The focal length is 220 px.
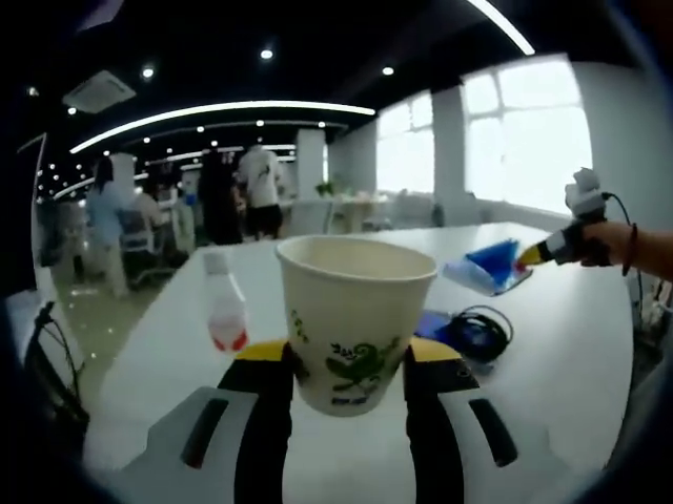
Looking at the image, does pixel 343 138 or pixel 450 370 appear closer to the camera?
pixel 450 370

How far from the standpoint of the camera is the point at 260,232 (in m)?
2.448

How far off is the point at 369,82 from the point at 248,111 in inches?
104.93

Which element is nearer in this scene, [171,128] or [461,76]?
[461,76]

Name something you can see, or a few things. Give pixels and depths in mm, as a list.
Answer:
- paper cup (354,321): 71 mm

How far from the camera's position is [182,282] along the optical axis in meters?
0.492

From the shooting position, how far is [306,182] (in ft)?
17.868

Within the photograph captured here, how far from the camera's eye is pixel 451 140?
263.2cm

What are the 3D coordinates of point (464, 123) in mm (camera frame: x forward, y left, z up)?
(2348, -1600, 1647)

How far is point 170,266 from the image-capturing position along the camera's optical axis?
2248mm

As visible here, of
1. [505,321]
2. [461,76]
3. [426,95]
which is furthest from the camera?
[426,95]

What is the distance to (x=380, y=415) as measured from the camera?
0.190 meters

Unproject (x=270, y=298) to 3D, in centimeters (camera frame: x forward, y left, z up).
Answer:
(45.6, 16.1, -11.4)

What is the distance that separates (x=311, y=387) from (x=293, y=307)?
4.4 cm

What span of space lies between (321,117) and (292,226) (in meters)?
4.503

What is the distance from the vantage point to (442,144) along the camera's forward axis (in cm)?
282.0

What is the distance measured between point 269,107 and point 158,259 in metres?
3.763

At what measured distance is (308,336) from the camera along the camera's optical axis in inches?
3.10
